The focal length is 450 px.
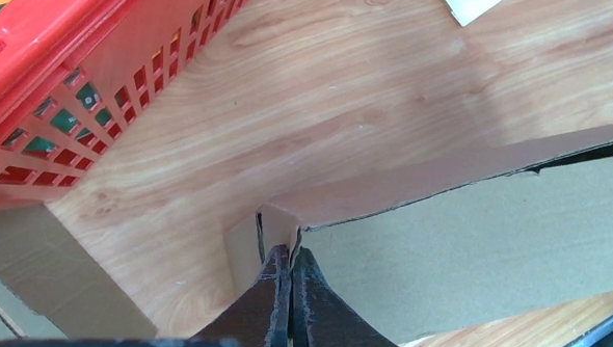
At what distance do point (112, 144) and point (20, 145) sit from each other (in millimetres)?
167

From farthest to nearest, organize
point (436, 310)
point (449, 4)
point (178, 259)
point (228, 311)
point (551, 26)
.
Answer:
point (551, 26) > point (449, 4) > point (178, 259) > point (436, 310) > point (228, 311)

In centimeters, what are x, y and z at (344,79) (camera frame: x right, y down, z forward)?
(3.2, -7.9, 38.9)

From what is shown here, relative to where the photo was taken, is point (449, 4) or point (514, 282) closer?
point (514, 282)

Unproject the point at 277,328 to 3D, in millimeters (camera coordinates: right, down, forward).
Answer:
(-5, 29, 82)

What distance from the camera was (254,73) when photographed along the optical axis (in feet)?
1.210

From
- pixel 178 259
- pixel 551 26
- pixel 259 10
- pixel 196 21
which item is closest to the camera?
pixel 196 21

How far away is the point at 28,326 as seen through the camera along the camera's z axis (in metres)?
0.292

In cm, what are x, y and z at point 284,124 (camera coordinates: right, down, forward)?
(-1.9, -4.0, 36.9)

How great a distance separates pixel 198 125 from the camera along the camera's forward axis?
350 mm

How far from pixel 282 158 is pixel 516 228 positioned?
0.209 m

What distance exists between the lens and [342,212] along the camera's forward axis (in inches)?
7.33

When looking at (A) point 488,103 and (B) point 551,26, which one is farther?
(B) point 551,26

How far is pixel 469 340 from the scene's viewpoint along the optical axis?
0.384 metres

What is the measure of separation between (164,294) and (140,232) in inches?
1.94

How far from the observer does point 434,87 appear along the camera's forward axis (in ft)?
1.353

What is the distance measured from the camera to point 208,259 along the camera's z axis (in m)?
0.335

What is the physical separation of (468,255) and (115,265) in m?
0.247

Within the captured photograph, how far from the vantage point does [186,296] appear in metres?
0.326

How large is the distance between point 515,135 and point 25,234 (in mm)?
412

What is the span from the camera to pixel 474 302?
179 mm

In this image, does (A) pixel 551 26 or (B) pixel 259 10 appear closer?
(B) pixel 259 10

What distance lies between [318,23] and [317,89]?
59 millimetres
